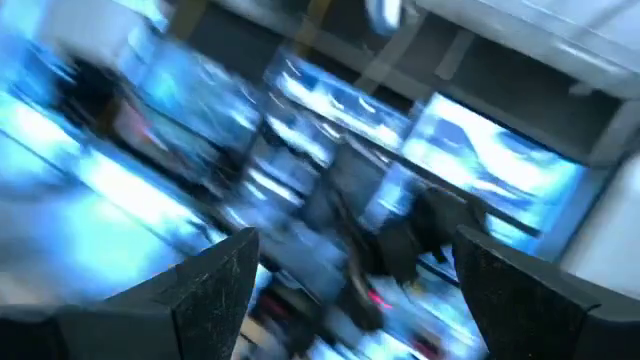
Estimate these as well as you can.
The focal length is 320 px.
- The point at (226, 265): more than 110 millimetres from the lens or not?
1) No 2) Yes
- 1
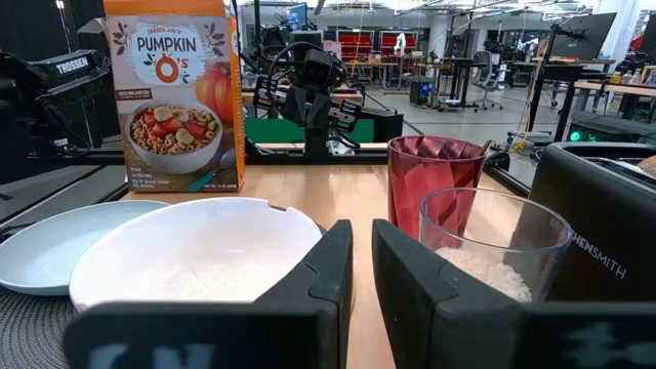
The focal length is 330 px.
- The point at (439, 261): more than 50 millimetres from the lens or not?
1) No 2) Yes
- 2
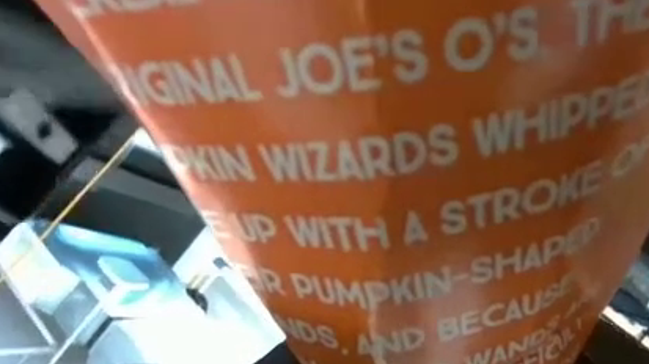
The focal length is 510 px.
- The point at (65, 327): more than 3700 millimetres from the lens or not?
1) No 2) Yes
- 1
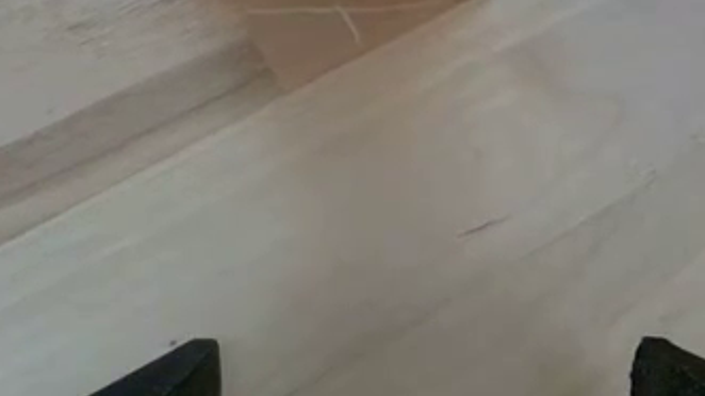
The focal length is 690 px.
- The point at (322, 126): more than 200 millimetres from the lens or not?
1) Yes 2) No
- 2
